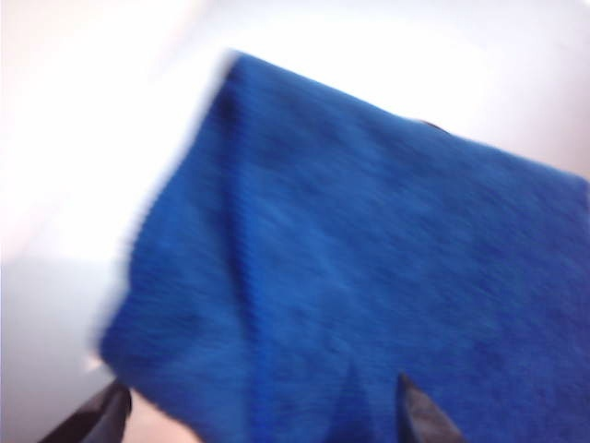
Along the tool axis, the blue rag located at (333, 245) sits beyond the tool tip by 5.4 centimeters.
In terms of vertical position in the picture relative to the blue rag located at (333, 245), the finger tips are further down.
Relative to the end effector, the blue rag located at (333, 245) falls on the right.
